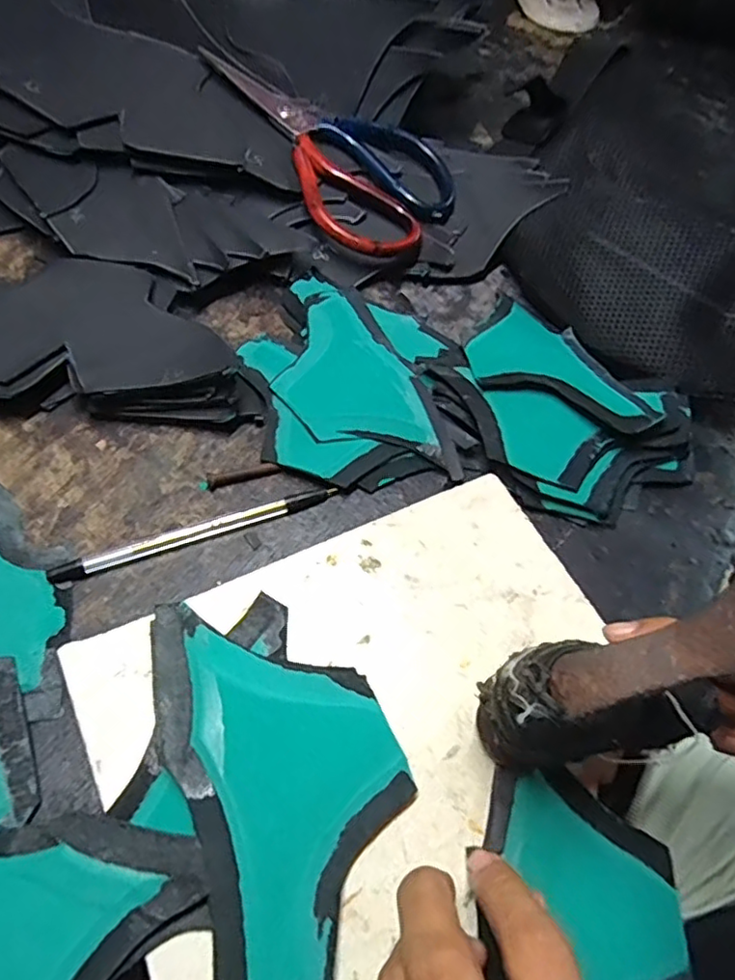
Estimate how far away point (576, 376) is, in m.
0.36
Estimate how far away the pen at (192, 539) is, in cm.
31.0
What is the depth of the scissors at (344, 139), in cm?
41.4
